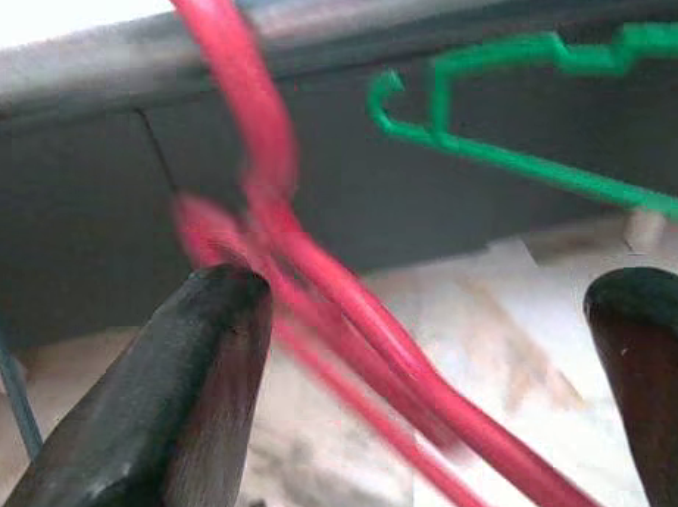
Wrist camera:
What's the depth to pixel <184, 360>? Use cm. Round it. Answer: Approximately 7 centimeters.
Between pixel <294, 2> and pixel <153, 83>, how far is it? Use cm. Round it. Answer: Approximately 3 centimeters.
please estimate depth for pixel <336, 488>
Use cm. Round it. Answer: Approximately 86 centimeters.
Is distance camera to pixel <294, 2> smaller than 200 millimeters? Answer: Yes.
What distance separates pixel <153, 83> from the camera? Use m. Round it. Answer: Approximately 0.10 meters.
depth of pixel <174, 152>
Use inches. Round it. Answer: Approximately 24 inches.
